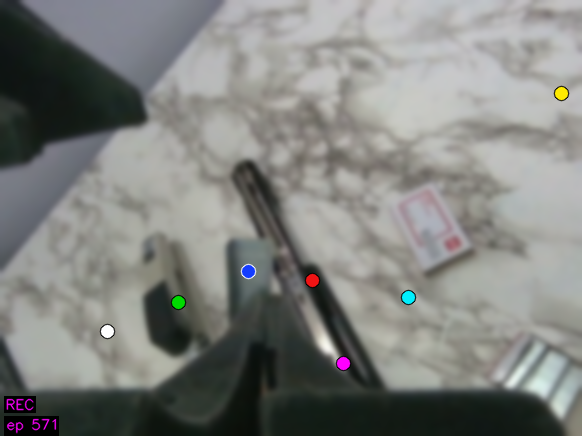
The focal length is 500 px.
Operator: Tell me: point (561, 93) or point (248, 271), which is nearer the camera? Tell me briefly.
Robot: The closer one is point (248, 271).
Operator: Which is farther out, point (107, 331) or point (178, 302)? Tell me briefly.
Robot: Point (107, 331), by depth.
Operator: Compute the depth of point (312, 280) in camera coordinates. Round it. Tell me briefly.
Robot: 39 cm or so.
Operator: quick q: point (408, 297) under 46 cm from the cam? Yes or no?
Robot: yes
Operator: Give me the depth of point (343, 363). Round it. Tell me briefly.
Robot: Roughly 35 cm.
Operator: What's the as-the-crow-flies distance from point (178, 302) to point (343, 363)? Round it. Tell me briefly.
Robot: Just about 15 cm.
